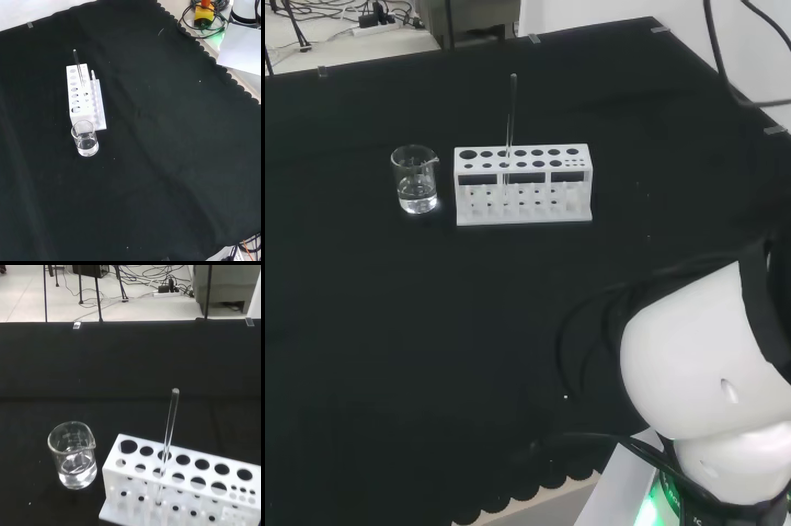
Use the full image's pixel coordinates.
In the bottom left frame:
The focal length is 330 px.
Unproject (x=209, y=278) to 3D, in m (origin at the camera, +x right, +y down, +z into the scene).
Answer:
(0.520, -0.778, 2.203)

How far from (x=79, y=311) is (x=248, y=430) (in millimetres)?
2141

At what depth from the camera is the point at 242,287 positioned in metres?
2.336

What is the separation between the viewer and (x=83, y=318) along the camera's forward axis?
8.163 feet

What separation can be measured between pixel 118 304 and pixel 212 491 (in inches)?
93.85

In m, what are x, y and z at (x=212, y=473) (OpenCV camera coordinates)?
(0.117, 0.111, 0.472)

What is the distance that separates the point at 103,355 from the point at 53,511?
43.5cm

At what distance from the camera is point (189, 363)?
818 millimetres

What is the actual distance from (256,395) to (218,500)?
0.349 m

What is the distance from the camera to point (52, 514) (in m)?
0.535

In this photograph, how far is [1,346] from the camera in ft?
2.954

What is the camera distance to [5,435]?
664mm

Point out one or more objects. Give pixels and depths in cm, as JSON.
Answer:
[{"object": "white rack", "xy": [181, 484], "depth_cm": 46.1}]

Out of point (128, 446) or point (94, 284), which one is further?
point (94, 284)

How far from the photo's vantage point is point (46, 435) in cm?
65.9

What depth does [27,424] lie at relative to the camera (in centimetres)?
68.5

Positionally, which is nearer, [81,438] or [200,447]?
[81,438]

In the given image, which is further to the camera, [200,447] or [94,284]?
[94,284]
